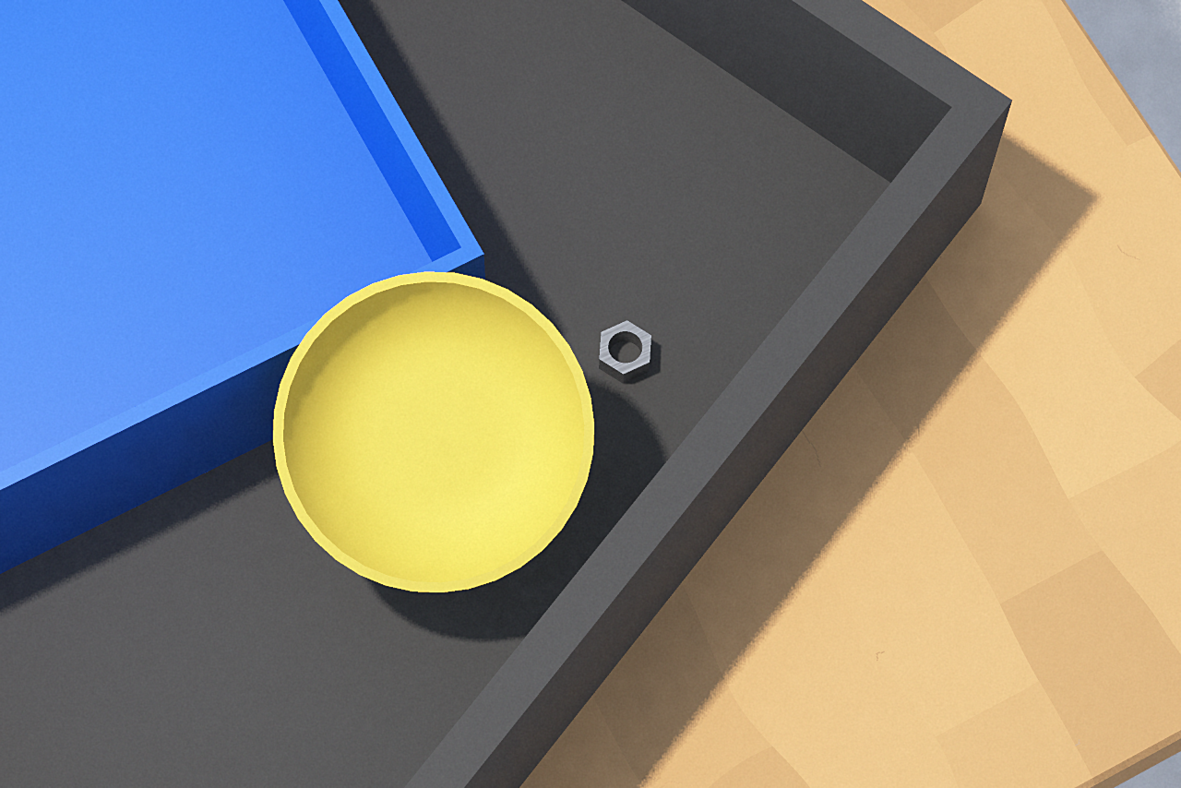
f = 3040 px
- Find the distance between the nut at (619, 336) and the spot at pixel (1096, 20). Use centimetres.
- 107.2 cm
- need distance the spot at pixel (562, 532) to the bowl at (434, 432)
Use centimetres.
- 5.8 cm
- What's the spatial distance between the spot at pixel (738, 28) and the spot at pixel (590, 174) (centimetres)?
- 6.9 cm
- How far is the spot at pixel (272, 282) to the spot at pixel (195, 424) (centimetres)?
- 7.6 cm
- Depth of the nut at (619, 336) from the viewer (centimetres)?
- 97.2 cm
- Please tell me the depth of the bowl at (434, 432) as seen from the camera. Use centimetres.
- 92.3 cm
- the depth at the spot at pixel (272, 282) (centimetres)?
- 98.0 cm
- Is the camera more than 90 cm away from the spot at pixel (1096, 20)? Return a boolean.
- true
